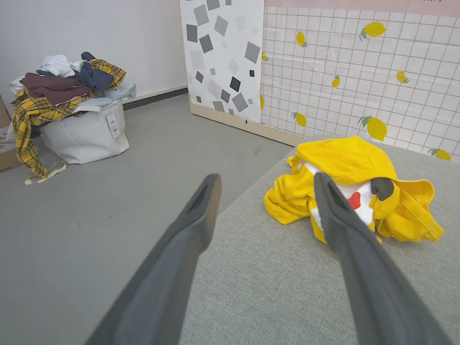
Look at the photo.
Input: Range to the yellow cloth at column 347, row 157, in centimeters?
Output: approx. 28.1 cm
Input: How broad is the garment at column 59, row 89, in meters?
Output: approx. 0.103 m
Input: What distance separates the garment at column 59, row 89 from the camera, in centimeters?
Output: approx. 88.0 cm
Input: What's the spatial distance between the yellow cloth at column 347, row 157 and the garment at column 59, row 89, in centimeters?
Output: approx. 108.3 cm
